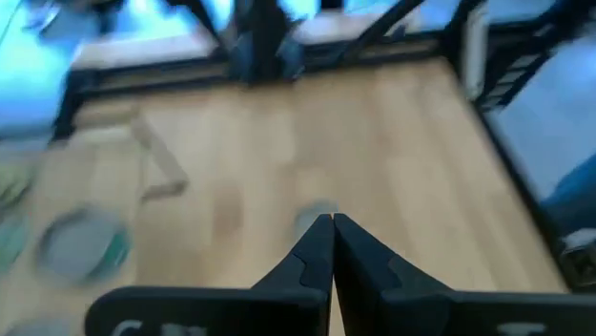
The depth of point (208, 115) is 56.8 cm.
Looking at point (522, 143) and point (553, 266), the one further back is point (522, 143).
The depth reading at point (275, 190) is 48.9 cm.
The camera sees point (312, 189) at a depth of 48.8 cm.
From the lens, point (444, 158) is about 51.1 cm away.
